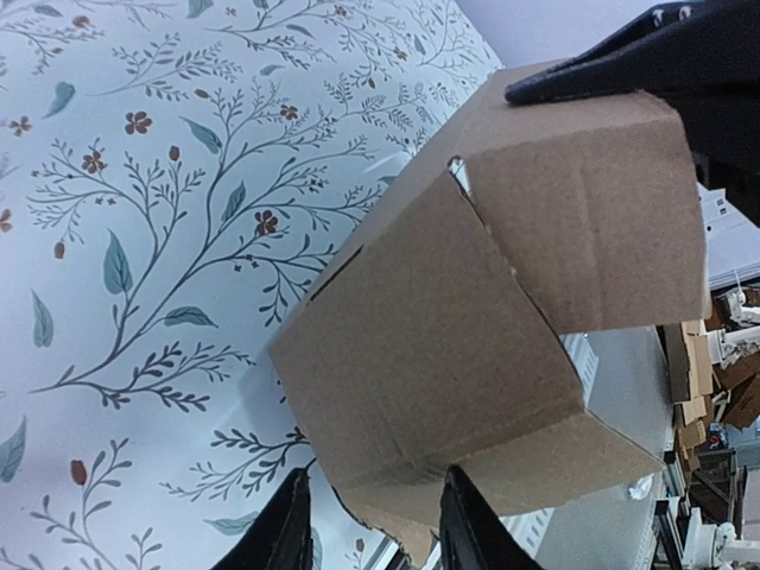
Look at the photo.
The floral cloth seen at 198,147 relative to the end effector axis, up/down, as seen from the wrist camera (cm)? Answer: 6.7 centimetres up
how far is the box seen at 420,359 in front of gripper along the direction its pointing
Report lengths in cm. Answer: 1.8 centimetres
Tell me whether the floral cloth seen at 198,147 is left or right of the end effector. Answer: Left
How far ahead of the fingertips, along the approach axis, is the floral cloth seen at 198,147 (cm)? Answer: 15.9 centimetres
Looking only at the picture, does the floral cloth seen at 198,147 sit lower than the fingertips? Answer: No
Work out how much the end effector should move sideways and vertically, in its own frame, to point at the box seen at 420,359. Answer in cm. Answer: 1.0 centimetres right and 2.8 centimetres up
